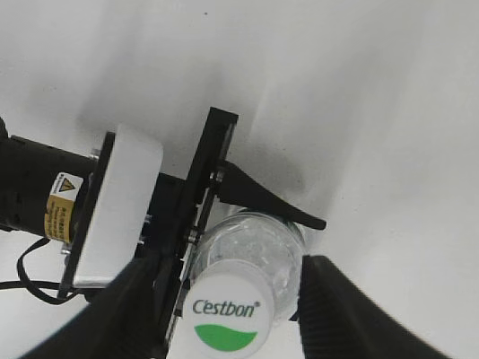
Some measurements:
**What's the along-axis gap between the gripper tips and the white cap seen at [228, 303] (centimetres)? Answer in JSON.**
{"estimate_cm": 1.8}

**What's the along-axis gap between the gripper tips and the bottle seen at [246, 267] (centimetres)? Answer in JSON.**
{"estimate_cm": 2.7}

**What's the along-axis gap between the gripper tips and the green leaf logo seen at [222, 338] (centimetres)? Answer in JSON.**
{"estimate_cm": 1.4}

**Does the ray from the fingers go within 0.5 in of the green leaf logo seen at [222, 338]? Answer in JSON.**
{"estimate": false}

